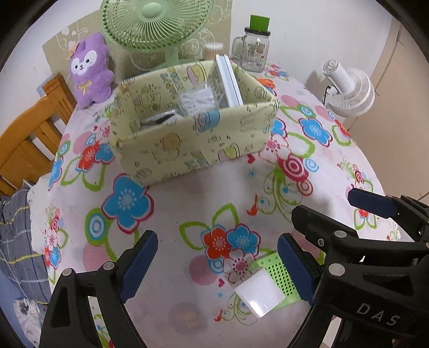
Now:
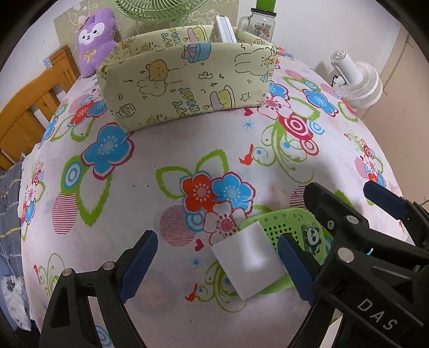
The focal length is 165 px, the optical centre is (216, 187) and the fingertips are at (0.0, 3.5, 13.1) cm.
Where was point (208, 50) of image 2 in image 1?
[217, 119]
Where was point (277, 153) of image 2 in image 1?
[277, 200]
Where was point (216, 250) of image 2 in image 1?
[233, 285]
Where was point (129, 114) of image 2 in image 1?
[145, 176]
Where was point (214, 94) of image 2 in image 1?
[222, 151]
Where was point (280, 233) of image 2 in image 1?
[280, 268]
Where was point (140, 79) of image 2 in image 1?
[154, 150]
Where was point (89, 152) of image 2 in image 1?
[109, 204]
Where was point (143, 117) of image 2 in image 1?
[158, 176]
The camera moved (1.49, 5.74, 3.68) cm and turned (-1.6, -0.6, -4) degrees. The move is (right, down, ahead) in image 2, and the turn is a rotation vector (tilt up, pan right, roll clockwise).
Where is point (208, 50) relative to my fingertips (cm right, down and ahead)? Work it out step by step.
Same point in image 1: (217, 119)
Lens distortion: too large to triangulate
Depth ≈ 11.5 cm
Right of the camera ≈ -0.8 cm
Down from the camera ≈ -12.9 cm
From the fingertips = (right, down, depth) − fingertips = (-0.8, -12.9, 11.5) − (0.0, 3.5, 13.1) = (-0.8, -16.4, -1.6) cm
Between the fingers? no
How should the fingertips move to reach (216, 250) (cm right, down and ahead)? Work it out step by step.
Same point in image 1: (233, 285)
Lens distortion: too large to triangulate
Depth ≈ 10.4 cm
Right of the camera ≈ 0.0 cm
Down from the camera ≈ 4.2 cm
From the fingertips = (right, down, depth) − fingertips = (0.0, 4.2, 10.4) − (0.0, 3.5, 13.1) = (0.0, 0.7, -2.7) cm
Between the fingers? maybe
